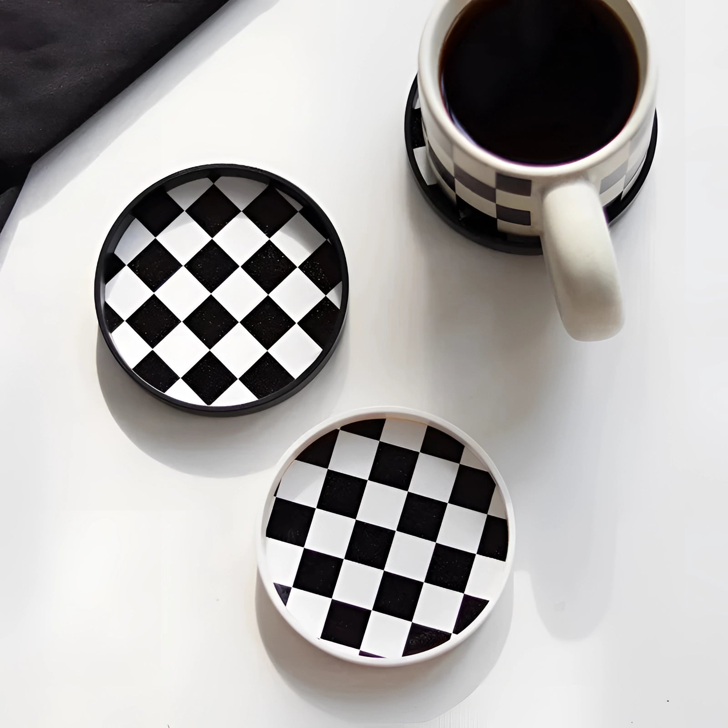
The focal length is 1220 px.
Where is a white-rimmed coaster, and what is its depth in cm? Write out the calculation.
Position in the image: (386, 537)
Opposite edges: (315, 644), (457, 429)
Size in the image = sqrt((457 - 315)**2 + (644 - 429)**2) = 258 px
Actual size ~ 10.0 cm
Depth = focal length * actual size / size in the image = 1220 * 10.0 / 258 = 47.3 cm
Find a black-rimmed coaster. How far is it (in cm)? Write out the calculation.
Position in the image: (221, 289)
Opposite edges: (99, 317), (344, 260)
Size in the image = sqrt((344 - 99)**2 + (317 - 260)**2) = 252 px
Actual size ~ 9.9 cm
Depth = focal length * actual size / size in the image = 1220 * 9.9 / 252 = 47.9 cm
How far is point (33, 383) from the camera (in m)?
0.492
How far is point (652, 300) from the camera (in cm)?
48.6
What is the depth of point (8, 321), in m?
0.493
